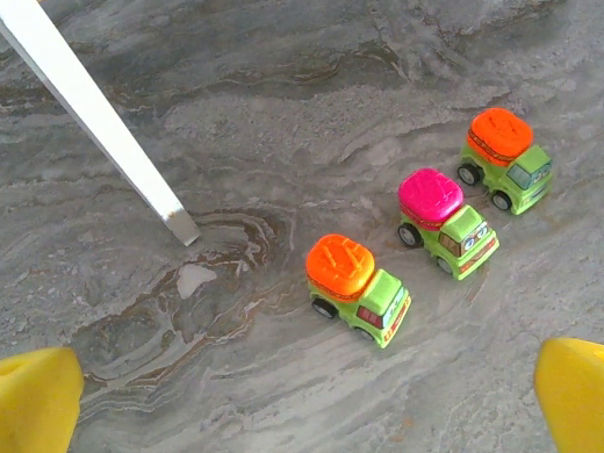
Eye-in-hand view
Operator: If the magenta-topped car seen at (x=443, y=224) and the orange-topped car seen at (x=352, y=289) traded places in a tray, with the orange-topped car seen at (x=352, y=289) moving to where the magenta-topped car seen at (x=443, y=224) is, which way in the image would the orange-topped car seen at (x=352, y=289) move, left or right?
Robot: right
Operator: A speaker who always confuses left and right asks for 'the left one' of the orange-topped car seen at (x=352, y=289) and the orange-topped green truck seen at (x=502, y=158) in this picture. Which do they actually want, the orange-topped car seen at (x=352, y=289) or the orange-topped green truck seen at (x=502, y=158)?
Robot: the orange-topped green truck
